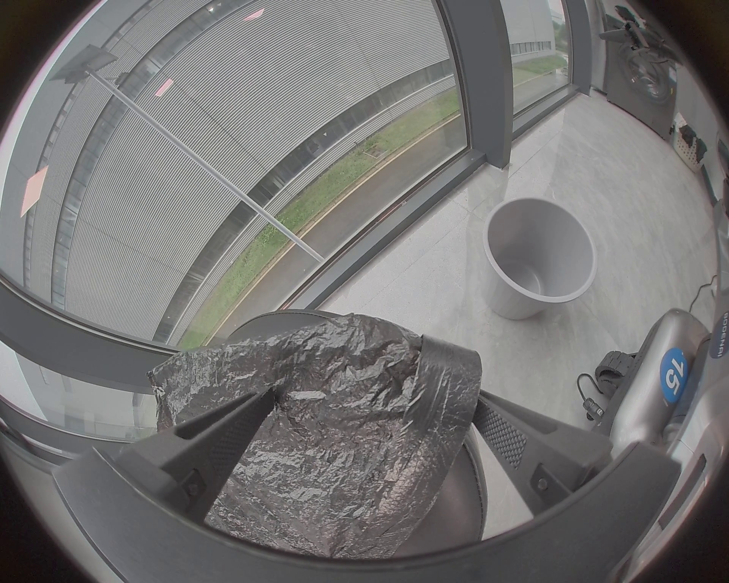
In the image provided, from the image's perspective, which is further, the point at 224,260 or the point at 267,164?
the point at 224,260

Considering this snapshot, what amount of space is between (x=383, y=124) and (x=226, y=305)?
2.503 feet

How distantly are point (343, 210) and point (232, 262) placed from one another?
38.0 centimetres

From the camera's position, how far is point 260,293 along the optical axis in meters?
0.651

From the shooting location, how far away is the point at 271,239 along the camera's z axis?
543mm

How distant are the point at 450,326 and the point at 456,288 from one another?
0.116 m

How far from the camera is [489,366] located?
43.8cm

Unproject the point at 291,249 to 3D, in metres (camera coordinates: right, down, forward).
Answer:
(-0.237, -0.138, 0.607)

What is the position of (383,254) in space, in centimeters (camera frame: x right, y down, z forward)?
(6.6, -13.4, 69.1)

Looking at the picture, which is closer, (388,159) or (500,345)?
(500,345)

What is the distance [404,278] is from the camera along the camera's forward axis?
24.69 inches

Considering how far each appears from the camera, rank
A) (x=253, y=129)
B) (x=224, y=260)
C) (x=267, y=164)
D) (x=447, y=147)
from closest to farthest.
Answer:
1. (x=253, y=129)
2. (x=267, y=164)
3. (x=224, y=260)
4. (x=447, y=147)

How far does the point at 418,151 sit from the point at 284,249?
56.1 centimetres

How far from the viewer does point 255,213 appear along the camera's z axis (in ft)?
1.520

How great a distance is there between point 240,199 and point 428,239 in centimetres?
57.4

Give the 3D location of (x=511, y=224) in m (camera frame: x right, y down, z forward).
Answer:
(0.327, -0.152, 0.364)

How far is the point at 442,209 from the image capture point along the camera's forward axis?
657mm

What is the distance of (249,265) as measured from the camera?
55.6cm

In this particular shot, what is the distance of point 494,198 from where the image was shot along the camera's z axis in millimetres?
584

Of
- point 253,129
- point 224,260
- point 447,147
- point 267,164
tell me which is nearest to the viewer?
point 253,129

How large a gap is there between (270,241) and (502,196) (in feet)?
2.629

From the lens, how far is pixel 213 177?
344 millimetres

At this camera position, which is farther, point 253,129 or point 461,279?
point 461,279
